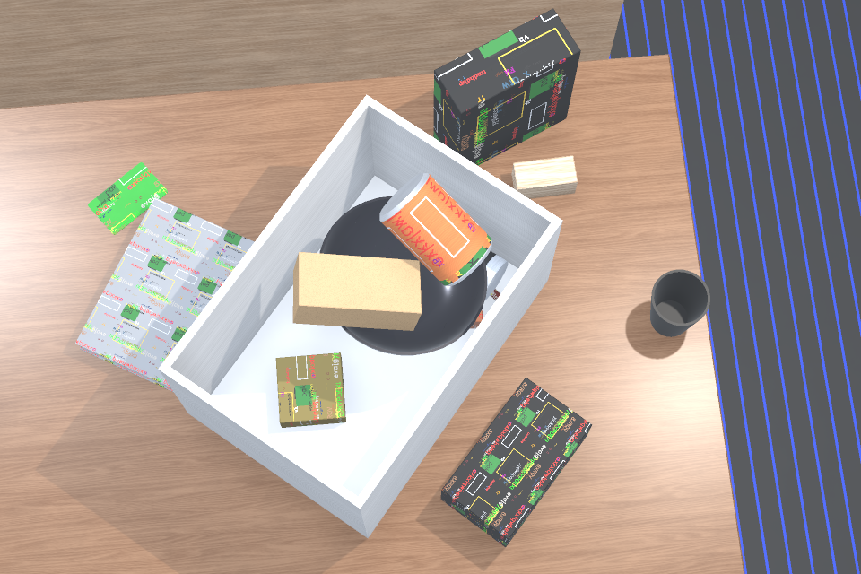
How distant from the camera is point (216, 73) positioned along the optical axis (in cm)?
249.8

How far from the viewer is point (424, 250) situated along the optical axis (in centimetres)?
170.6

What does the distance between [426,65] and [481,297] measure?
0.84m

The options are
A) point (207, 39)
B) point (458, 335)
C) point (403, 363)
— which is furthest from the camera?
point (207, 39)

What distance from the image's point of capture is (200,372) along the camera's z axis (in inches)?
69.92

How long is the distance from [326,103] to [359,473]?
0.47m

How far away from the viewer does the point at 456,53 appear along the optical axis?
2508 millimetres

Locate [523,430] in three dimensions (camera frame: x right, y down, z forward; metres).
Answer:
(0.106, 0.164, 1.795)

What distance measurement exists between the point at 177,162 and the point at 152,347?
9.69 inches

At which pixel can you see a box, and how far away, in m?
(515, 462), 1.785 m

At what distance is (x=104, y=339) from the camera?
186.8 centimetres

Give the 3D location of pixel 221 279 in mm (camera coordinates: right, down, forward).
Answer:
(-250, -9, 1890)

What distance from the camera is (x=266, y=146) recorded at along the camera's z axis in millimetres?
1969

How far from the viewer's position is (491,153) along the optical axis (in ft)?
6.39

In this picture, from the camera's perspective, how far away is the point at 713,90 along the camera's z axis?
2968 mm

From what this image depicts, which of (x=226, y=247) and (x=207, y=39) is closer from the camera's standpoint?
(x=226, y=247)

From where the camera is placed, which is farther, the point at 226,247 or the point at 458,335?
the point at 226,247

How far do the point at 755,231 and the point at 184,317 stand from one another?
135.1 cm
